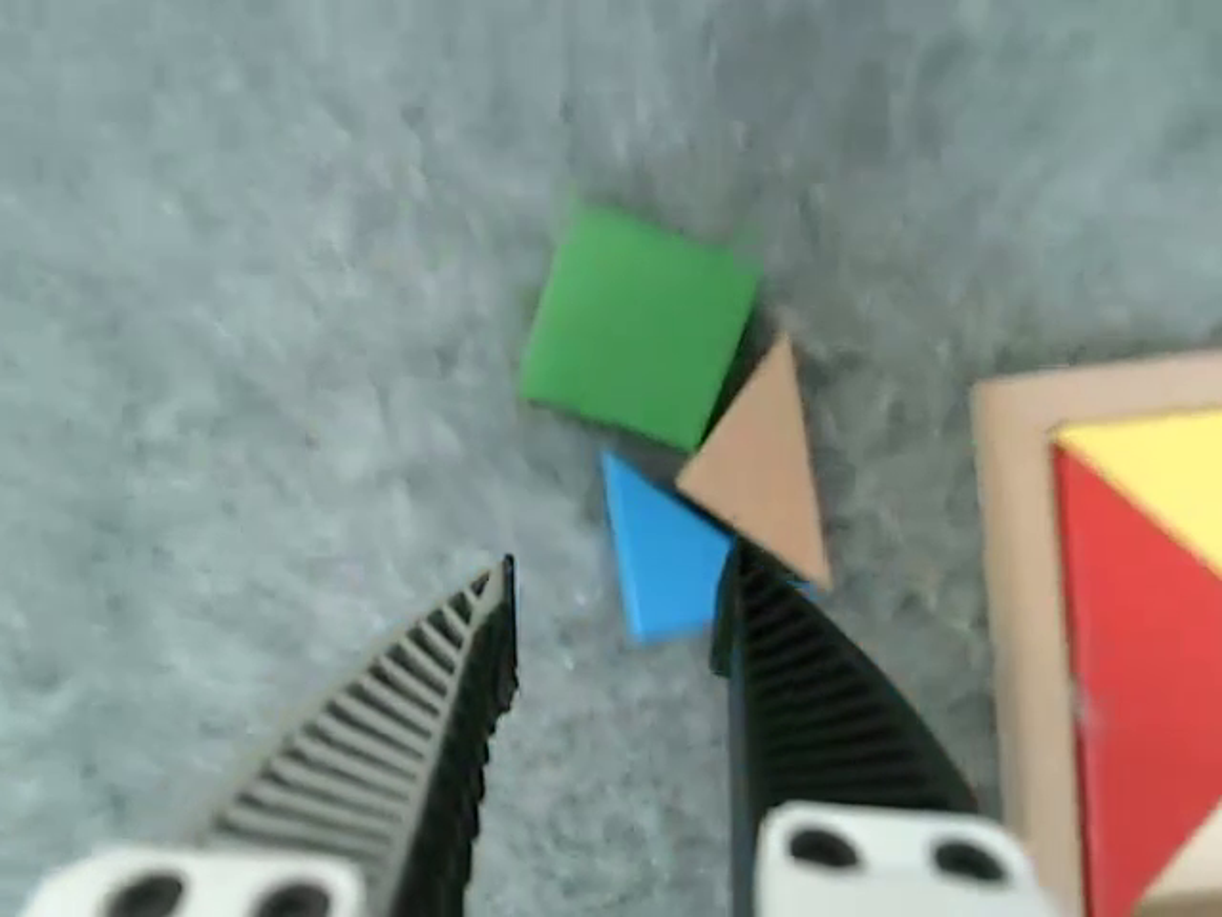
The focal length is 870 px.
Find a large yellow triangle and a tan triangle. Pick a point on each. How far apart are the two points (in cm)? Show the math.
Large yellow triangle: pixel (1159, 459), depth ≈ 15.6 cm
Tan triangle: pixel (749, 476), depth ≈ 15.3 cm
Difference across the image ≈ 7.4 cm
Depth difference = 15.6 - 15.3 = 0.3 cm
Total distance = sqrt(difference across the image^2 + depth difference^2) = sqrt(7.4^2 + 0.3^2) = 7.4 cm
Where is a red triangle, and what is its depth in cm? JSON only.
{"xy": [1142, 600], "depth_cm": 15.6}
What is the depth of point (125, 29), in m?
0.153
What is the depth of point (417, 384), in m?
0.157
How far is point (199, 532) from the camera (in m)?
0.157
